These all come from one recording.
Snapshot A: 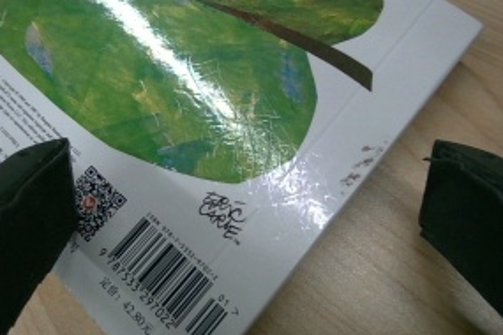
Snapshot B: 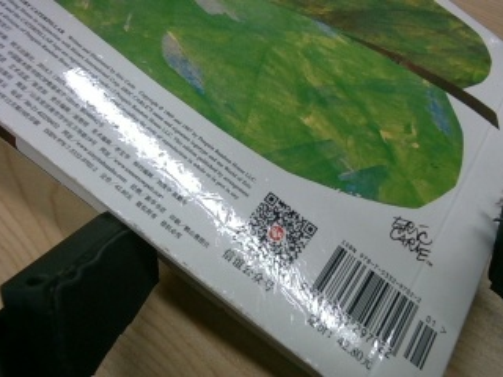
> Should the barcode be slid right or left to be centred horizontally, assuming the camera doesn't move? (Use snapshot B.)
left
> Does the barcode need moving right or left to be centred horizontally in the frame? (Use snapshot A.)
right
